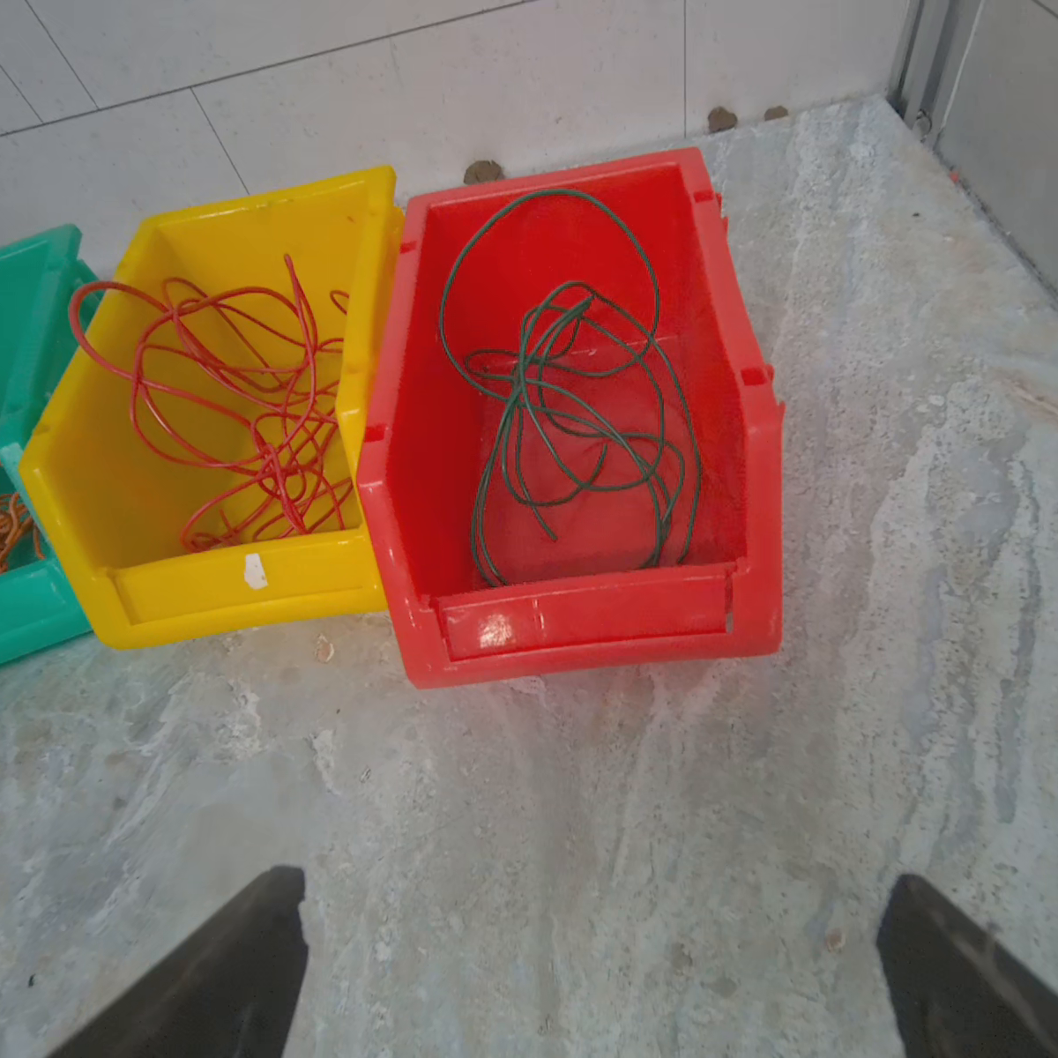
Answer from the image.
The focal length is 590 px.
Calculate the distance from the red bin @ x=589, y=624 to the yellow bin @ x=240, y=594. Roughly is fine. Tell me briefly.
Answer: About 131 millimeters, straight-line.
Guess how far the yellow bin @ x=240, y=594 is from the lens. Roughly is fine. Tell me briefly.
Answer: Close to 218 millimeters.
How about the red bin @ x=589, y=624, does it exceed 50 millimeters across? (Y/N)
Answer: Y
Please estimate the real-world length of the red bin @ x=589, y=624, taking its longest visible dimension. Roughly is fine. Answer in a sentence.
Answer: That's around 186 millimeters.
